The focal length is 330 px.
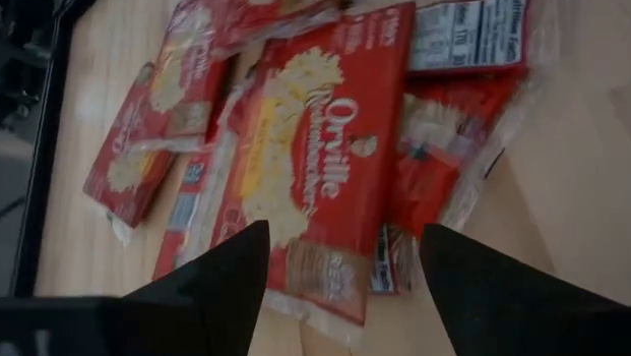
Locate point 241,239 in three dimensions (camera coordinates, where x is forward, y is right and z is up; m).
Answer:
(0.087, -0.020, -0.016)

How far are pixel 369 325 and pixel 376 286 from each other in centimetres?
2.6

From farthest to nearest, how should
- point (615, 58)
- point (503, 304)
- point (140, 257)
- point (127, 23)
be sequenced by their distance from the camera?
point (127, 23) → point (140, 257) → point (615, 58) → point (503, 304)

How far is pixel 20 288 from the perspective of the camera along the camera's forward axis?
0.40m

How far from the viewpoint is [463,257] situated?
7.8cm

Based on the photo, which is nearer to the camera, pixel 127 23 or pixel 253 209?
pixel 253 209

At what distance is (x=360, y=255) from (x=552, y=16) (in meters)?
0.15

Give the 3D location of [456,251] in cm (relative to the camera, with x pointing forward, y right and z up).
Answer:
(8.2, 3.5, -1.8)

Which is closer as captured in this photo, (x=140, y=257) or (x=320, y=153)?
(x=320, y=153)

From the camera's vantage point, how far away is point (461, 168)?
0.526ft

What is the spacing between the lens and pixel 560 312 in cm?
5.2

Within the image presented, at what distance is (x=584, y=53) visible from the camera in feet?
0.50

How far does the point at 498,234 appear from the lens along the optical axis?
0.505 ft

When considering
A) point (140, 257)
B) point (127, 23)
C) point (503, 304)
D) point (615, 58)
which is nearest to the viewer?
point (503, 304)

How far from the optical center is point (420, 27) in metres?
0.19

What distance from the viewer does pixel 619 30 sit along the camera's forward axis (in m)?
0.15

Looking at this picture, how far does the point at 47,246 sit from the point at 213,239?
35.6cm

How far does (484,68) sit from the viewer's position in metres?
0.16

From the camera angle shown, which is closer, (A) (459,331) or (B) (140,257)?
(A) (459,331)

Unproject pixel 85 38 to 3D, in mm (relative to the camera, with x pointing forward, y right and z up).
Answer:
(538, -374, 227)

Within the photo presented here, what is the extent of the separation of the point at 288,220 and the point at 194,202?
9.9 cm

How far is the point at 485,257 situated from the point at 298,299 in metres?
0.11

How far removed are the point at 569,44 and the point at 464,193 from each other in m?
0.09
